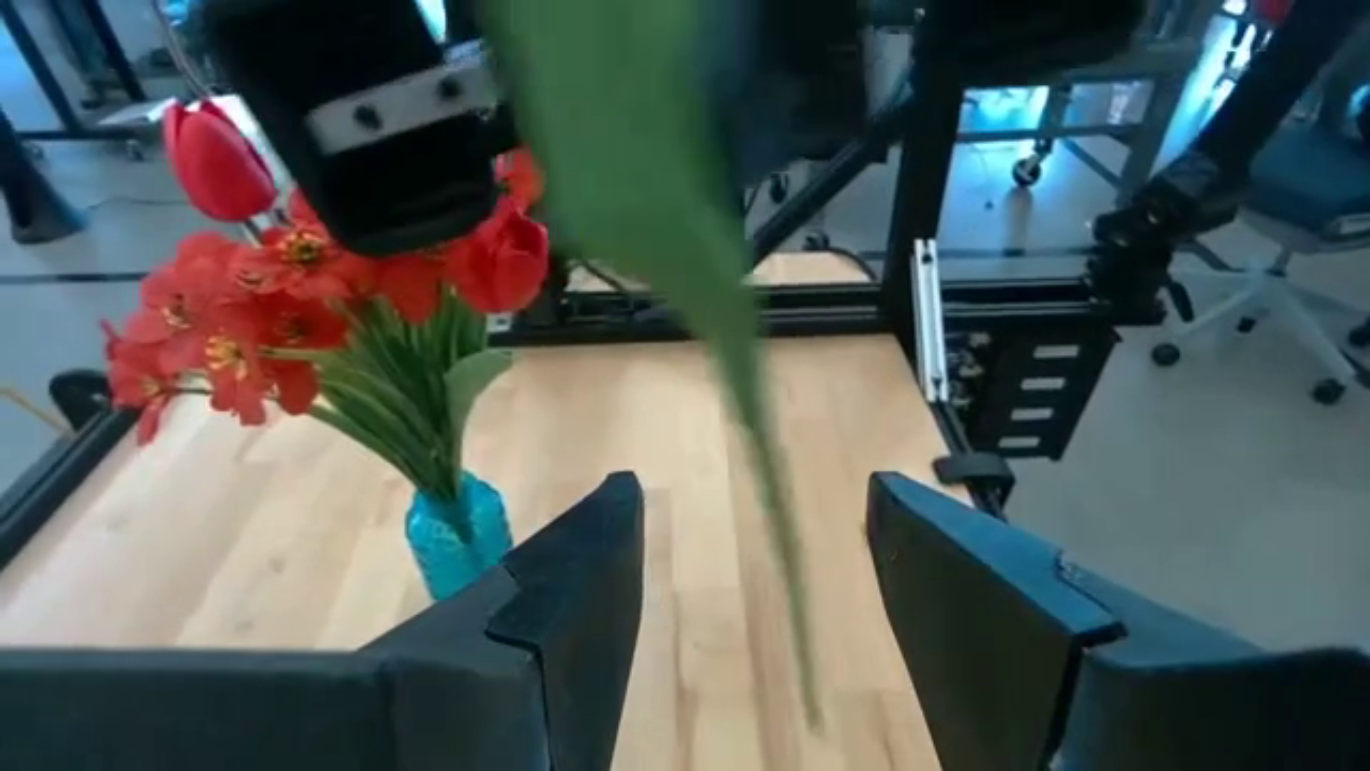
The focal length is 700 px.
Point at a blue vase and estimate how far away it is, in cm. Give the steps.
Location: (454, 557)
Edge pixels: (414, 551), (503, 515)
Span in pixels = √((503 − 414)² + (551 − 515)²) = 96 px
Physical span ≈ 5.2 cm
Depth = focal length × physical span ÷ span in pixels = 700 × 5.2 ÷ 96 = 37.9 cm
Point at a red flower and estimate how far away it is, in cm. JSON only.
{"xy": [221, 170], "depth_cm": 26.8}
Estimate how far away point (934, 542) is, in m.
0.08
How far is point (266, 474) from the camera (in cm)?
57.5
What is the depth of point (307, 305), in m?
0.23
